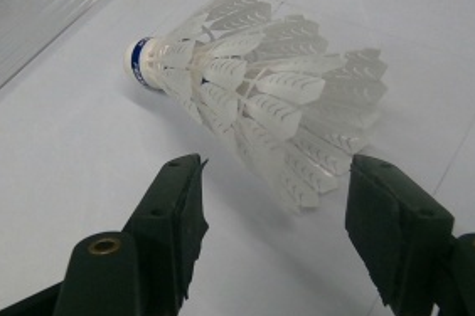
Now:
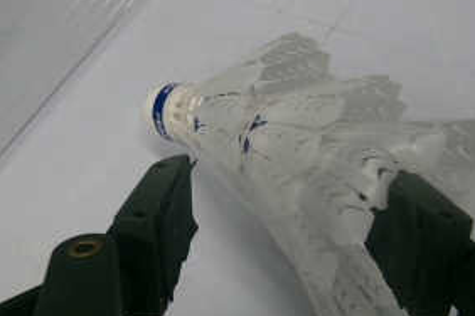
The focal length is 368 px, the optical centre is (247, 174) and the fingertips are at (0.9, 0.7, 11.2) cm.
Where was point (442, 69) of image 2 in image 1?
[363, 31]
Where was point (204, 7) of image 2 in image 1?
out of view
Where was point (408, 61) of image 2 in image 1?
[339, 25]
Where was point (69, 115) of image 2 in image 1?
[57, 66]
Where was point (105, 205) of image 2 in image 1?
[84, 132]
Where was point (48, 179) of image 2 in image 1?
[34, 113]
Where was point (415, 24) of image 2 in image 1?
[346, 0]
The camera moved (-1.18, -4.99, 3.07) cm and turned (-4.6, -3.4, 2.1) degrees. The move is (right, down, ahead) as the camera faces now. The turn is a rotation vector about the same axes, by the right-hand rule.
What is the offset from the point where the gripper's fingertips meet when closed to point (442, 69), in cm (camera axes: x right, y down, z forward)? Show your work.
Match in image 1: (363, 31)
Lens distortion: small
Without the rotation = (363, 31) rotated by (4.6, 3.4, -2.1) degrees = (386, -13)
Parallax in y = -13 - 69 = -82 px
Pixels from centre = -13 - 174 = -187 px
Depth = (focal length * move down - pixels from centre * move ahead) / parallax = (368 * (-4.99) - (-187) * 3.07) / (-82) = (-1836.32 - (-574.09)) / (-82) = -1262.23 / (-82) = 15.4 cm
Right of the camera = (x - centre x) * depth / focal length = (442 - 247) * 15.4 / 368 = 8.2 cm
Down from the camera = (y - centre y) * depth / focal length = (69 - 174) * 15.4 / 368 = -4.4 cm
From the fingertips = (right, down, depth) - fingertips = (8.2, -4.4, 15.4) - (0.9, 0.7, 11.2) = (7.3, -5.1, 4.2) cm
Would the fingertips close on that exact spot? no
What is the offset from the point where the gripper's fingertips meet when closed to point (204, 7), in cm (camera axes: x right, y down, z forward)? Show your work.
Match in image 1: out of view, so can't triangulate
Depth ~ 20.4 cm
Right of the camera = (x - centre x) * depth / focal length = (204 - 247) * 20.4 / 368 = -2.4 cm
Down from the camera = (y - centre y) * depth / focal length = (7 - 174) * 20.4 / 368 = -9.3 cm
From the fingertips = (right, down, depth) - fingertips = (-2.4, -9.3, 20.4) - (0.9, 0.7, 11.2) = (-3.3, -10.0, 9.2) cm
Would the fingertips close on that exact spot? no
